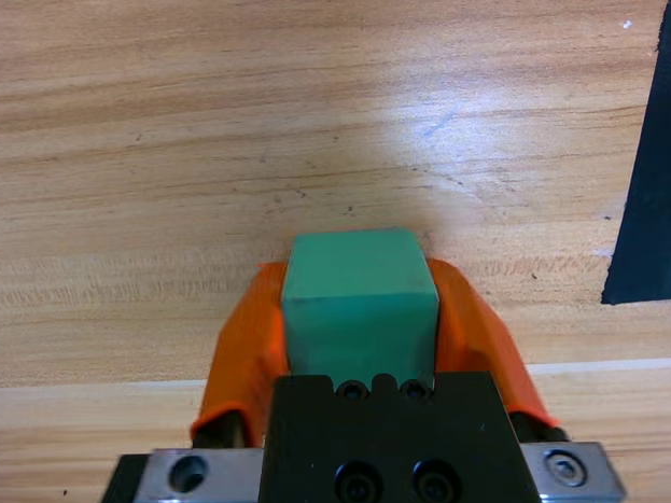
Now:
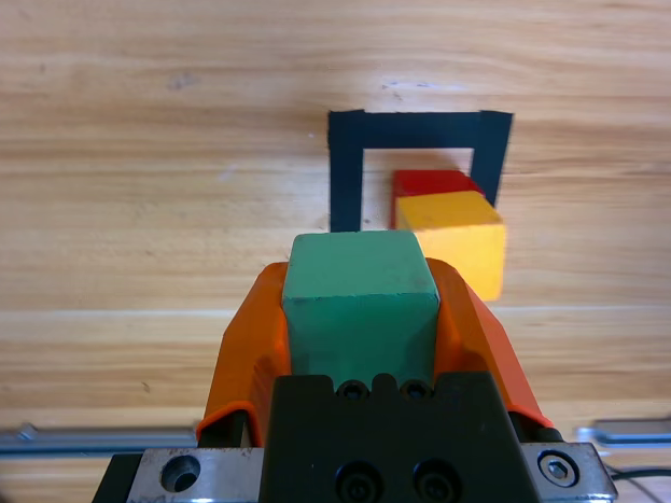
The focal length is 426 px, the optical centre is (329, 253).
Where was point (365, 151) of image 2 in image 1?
out of view
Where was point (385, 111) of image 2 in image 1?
out of view
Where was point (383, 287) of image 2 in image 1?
moved
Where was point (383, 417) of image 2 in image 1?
on the gripper
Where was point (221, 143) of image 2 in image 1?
[437, 60]
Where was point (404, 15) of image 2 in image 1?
out of view
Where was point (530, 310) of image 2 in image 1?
out of view
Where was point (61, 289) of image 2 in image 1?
[140, 348]
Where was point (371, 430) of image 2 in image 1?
on the gripper
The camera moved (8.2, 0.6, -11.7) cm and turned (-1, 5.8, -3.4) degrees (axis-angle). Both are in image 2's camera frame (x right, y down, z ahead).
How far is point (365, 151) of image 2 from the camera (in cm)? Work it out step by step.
Match in image 1: out of view, so can't triangulate
Estimated depth ≈ 24.1 cm
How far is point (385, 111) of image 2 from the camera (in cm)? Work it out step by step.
Match in image 1: out of view, so can't triangulate
Estimated depth ≈ 23.2 cm
